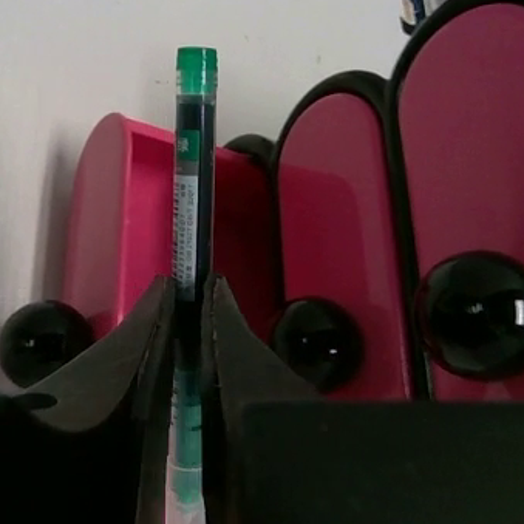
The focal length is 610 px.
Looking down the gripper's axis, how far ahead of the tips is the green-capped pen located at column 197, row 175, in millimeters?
14 millimeters along the approach axis.
